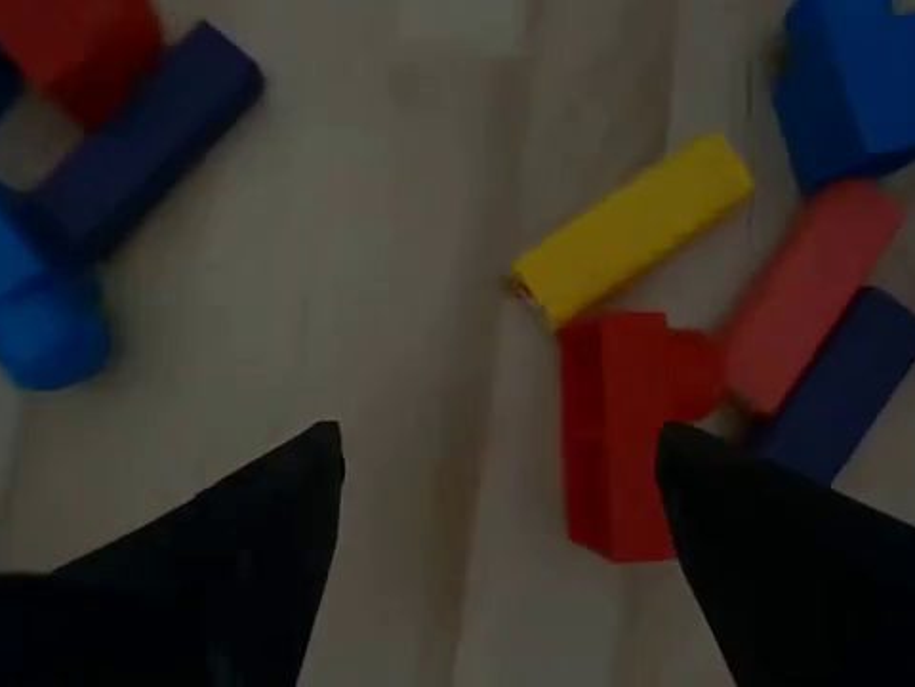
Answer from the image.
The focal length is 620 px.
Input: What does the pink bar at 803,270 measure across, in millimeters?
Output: 26 millimeters
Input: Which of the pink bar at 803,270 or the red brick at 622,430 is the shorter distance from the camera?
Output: The red brick
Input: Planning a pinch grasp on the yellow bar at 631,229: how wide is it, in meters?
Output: 0.025 meters
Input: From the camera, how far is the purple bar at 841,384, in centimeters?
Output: 17.9 centimeters
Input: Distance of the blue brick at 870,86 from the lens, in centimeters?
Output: 17.3 centimeters
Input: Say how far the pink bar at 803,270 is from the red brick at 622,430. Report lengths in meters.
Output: 0.080 meters
